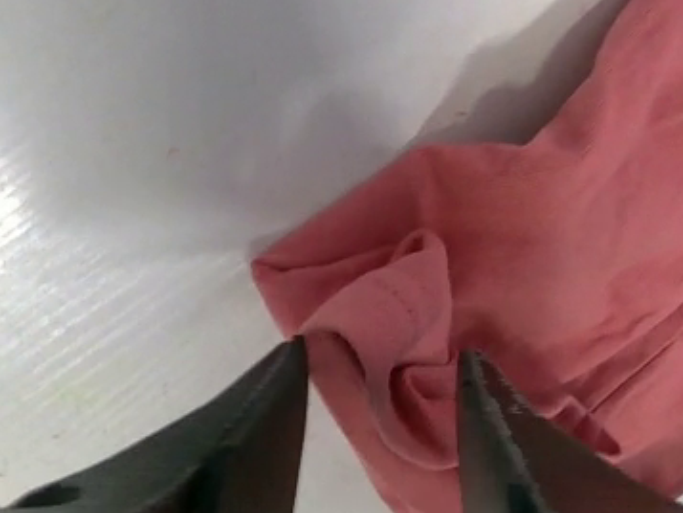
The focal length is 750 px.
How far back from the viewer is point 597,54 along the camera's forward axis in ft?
0.544

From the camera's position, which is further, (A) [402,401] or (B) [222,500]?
(A) [402,401]

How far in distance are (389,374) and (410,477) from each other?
0.033 m

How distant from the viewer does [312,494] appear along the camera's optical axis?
0.232m

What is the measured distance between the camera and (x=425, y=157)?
16.6 cm

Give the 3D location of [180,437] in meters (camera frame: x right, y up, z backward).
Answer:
(-0.020, -0.023, -0.096)

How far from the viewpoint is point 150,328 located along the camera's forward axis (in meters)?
0.175

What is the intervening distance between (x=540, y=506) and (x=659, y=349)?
17.6cm

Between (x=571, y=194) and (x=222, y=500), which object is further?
(x=571, y=194)

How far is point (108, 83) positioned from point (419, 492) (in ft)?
0.389

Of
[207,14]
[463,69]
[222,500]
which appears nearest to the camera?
[222,500]

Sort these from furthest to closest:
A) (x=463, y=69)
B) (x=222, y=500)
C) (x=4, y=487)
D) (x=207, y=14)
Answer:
(x=4, y=487) → (x=463, y=69) → (x=207, y=14) → (x=222, y=500)

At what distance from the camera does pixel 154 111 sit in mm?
147

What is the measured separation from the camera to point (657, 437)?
0.264 metres

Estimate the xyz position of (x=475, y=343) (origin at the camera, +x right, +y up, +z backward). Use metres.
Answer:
(0.035, -0.023, -0.193)

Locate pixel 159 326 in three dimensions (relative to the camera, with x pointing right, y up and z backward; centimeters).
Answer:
(-4.1, -1.6, -17.6)

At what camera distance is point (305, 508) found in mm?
236

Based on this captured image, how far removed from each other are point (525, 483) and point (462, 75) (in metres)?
0.108

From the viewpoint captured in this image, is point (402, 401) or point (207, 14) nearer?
point (207, 14)

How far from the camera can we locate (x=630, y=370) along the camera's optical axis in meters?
0.228

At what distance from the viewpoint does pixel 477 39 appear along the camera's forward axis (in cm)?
16.2

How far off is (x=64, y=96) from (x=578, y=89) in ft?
0.353

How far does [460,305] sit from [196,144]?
0.074m
